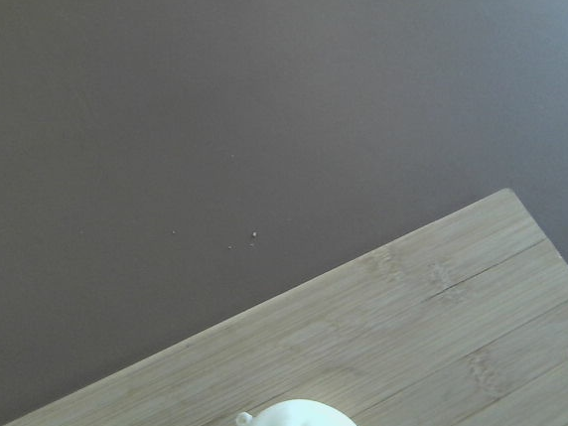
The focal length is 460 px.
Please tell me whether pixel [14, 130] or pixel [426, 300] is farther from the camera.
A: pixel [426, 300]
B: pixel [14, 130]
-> B
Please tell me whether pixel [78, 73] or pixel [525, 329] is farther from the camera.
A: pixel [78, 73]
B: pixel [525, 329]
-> A
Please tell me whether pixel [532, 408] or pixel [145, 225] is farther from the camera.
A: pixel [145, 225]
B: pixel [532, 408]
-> A
